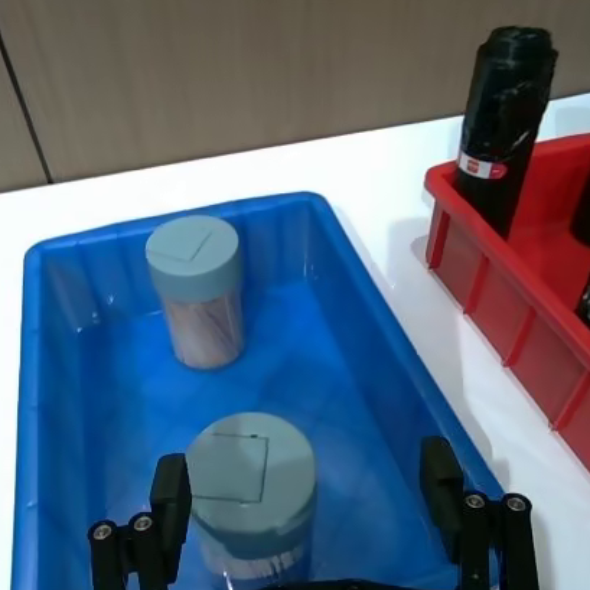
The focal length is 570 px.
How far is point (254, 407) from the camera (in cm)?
32.2
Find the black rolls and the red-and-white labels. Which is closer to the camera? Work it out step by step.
Black rolls: pixel (507, 98), depth: about 29.6 cm
Red-and-white labels: pixel (478, 163), depth: about 33.2 cm
Compare the depths: 29.6 < 33.2
Closer to the camera: black rolls
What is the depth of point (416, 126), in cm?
57.0
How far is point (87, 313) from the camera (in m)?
0.355
